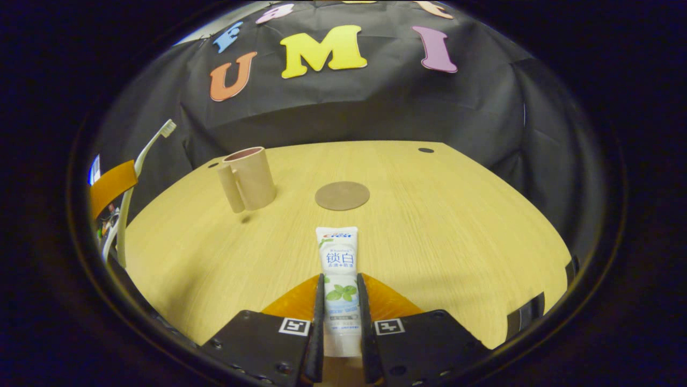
Depth reading at pixel (489, 210)?
20.8 centimeters.

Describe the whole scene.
A gripper holds a white tube of toothpaste with green leaves printed on it, above a pale wooden table. A mug and a round coaster are on the table, and a toothbrush sticks up at the left. Behind the table hangs a dark cloth with colourful letters on it.

Verify: the toothpaste at (340, 279) has smaller depth from the camera than the worktop at (455, 226).
Yes.

closest to cam between the cup at (248, 178) and the coaster at (342, 196)?
The cup.

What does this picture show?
It shows a fisheye view of a gripper holding a toothpaste tube over a wooden table with a mug and a coaster on it.

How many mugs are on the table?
There is one mug on the table.

